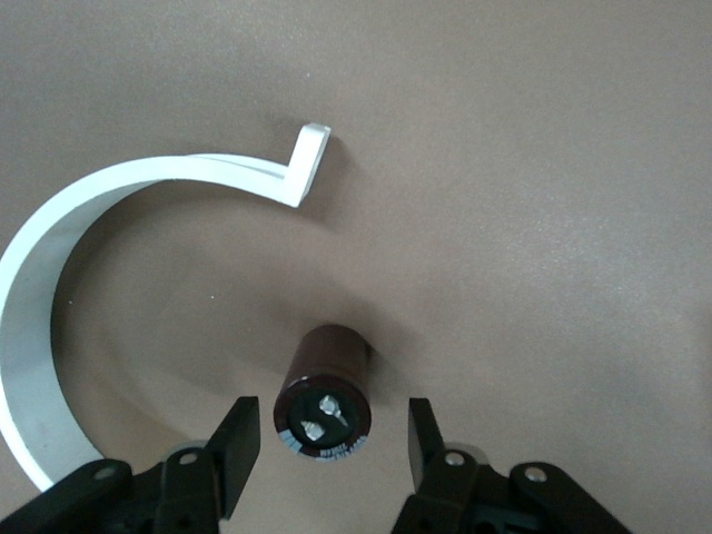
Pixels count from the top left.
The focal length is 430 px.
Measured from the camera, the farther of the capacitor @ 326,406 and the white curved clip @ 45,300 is the white curved clip.
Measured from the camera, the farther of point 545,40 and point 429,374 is point 429,374.
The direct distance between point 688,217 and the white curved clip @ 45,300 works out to 9 inches.
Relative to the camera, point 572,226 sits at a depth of 6 inches.
